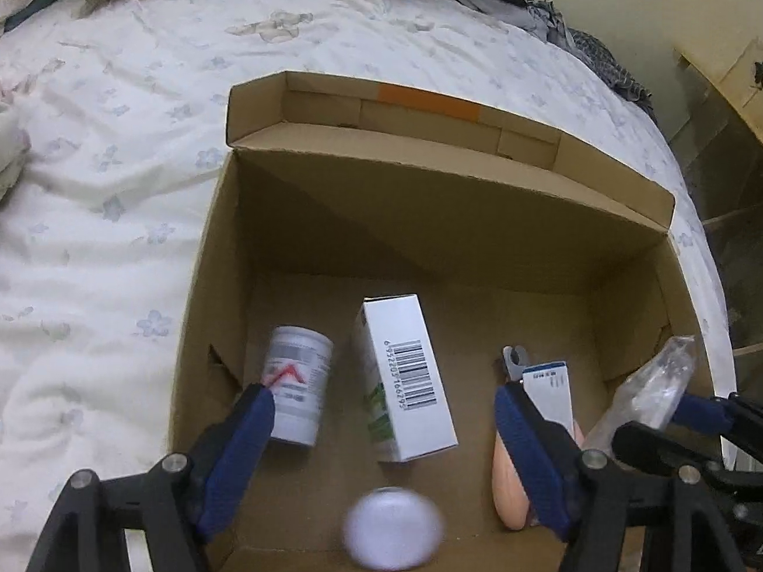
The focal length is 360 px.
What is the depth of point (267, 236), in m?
0.189
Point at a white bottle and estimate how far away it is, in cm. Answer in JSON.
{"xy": [298, 388], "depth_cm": 16.6}
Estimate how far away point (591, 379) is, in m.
0.245
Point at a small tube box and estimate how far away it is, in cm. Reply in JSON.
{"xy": [548, 394], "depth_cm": 18.3}
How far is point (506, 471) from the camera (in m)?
0.181
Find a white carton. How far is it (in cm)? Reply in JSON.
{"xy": [412, 376], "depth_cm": 15.9}
